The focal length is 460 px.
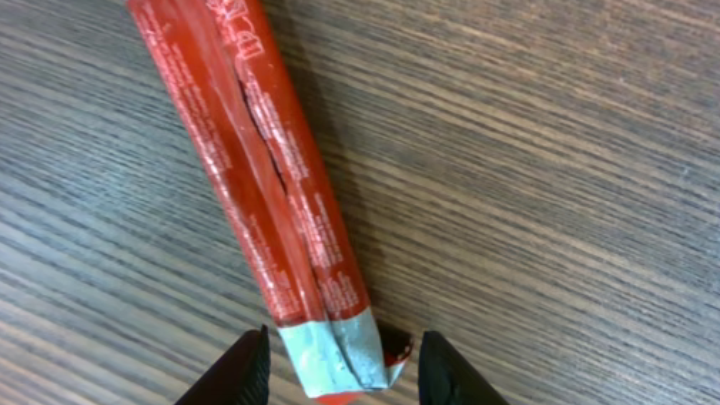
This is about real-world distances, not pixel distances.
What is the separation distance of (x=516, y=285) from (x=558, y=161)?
3.1cm

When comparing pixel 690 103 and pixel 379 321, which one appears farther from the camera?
pixel 379 321

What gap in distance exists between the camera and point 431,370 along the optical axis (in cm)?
8.3

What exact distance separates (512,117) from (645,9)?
31 mm

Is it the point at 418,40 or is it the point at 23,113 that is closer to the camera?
the point at 418,40

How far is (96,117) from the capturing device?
11.8 centimetres

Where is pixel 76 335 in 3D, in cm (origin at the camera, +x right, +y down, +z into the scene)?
(-9.0, 4.2, 14.5)

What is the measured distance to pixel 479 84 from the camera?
3.86 inches

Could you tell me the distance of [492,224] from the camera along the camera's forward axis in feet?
0.352

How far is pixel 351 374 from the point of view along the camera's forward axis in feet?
0.350

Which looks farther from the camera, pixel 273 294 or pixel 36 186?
pixel 36 186

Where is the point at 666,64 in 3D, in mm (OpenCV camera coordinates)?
(60, -27, 90)

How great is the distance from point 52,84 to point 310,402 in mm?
113

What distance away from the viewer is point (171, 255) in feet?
0.418

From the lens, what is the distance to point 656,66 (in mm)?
91

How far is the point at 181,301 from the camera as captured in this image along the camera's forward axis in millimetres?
132

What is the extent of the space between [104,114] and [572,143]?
11.4cm

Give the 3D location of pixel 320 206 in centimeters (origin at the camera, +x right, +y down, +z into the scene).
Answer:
(-0.9, 0.1, 9.9)

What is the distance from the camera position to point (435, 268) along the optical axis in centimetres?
11.3

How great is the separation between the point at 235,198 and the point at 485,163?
0.181ft
